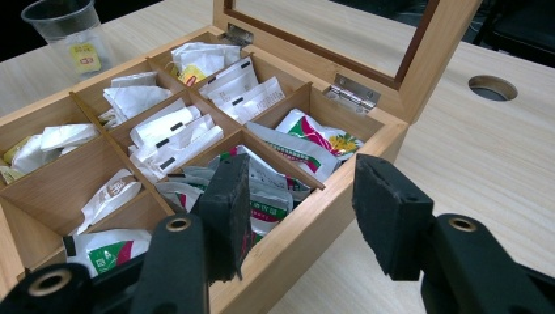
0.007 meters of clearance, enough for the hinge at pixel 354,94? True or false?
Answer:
false
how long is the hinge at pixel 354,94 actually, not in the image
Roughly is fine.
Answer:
close to 0.04 meters
